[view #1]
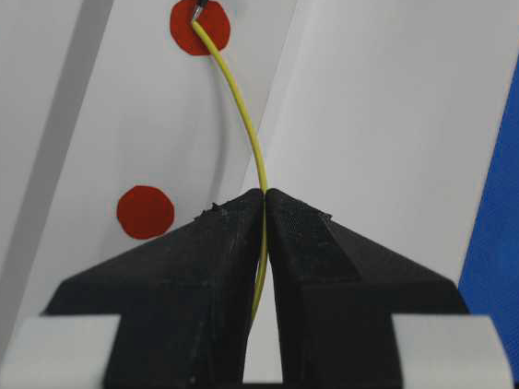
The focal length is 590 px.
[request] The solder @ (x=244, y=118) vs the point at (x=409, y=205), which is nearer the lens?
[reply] solder @ (x=244, y=118)
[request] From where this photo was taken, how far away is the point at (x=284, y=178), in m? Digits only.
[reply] 0.201
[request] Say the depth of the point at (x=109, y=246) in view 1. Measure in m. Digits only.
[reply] 0.172
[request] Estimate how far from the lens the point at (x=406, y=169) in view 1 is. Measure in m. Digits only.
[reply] 0.207
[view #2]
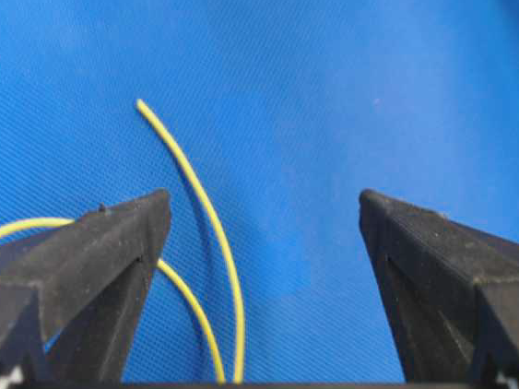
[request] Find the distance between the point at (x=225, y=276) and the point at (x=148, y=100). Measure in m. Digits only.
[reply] 0.068
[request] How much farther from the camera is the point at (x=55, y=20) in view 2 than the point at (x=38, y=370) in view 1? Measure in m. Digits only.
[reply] 0.133
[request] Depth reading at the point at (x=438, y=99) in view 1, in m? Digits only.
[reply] 0.208
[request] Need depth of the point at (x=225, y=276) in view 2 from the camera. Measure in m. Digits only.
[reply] 0.207
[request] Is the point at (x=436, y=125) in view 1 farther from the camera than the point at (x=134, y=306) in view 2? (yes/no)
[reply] Yes.
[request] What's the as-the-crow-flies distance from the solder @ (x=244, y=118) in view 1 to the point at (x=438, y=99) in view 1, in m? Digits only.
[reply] 0.078
